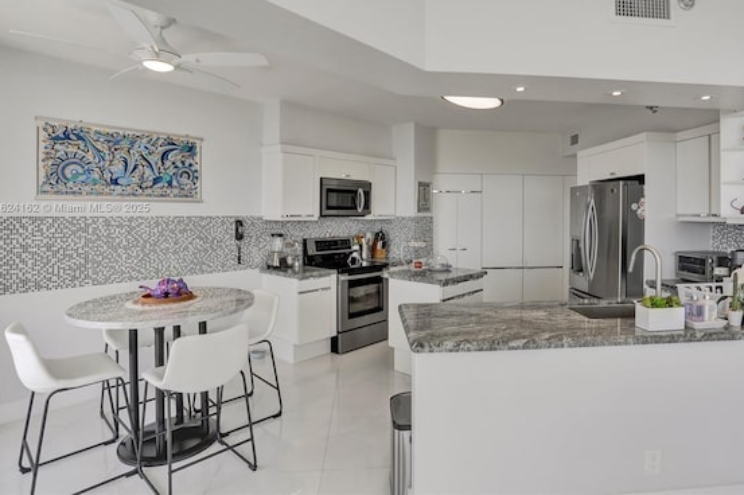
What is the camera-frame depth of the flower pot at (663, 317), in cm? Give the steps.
Edges: (635, 316), (685, 321)
True size across the line of sight ≈ 24.5 cm
Size in the image = √((685 − 635)² + (321 − 316)²) = 50 px
Focal length ≈ 440 px
Depth = focal length × true size / size in the image = 440 × 24.5 / 50 = 215.6 cm
